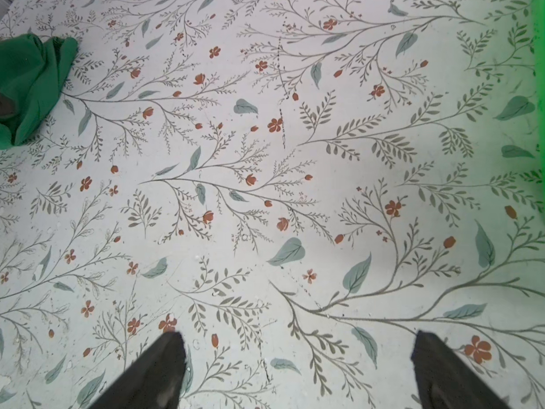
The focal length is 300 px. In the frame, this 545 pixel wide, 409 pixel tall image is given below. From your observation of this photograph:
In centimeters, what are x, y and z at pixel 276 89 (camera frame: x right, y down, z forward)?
(0.6, -11.9, 31.7)

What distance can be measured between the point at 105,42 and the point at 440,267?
0.520 m

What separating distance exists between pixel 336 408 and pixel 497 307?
13.0 centimetres

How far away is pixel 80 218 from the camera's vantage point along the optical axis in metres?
0.351

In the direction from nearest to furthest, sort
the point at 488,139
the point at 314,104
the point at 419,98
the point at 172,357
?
the point at 172,357
the point at 488,139
the point at 419,98
the point at 314,104

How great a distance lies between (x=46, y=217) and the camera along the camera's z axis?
37.0 centimetres

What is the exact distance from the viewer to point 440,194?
0.229 metres

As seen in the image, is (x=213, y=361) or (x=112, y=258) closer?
(x=213, y=361)

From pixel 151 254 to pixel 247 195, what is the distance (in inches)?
4.31

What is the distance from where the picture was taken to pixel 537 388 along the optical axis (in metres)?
0.178

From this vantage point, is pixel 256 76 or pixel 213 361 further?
pixel 256 76

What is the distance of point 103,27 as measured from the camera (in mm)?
465

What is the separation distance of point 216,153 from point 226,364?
184mm

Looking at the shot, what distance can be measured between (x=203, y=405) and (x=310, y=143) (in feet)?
0.731

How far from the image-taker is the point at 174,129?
348 mm

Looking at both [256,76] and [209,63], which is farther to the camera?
[209,63]

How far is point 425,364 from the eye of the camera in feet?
0.288

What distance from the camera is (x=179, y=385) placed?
10.0cm

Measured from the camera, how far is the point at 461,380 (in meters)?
0.070

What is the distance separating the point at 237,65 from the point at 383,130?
0.192 meters

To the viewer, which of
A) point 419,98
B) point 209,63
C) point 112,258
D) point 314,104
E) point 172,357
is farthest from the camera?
point 209,63

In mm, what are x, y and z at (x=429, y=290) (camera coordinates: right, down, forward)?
(117, 59, 213)

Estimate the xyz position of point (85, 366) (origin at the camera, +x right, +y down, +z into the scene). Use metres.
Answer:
(-0.165, 0.134, 0.292)
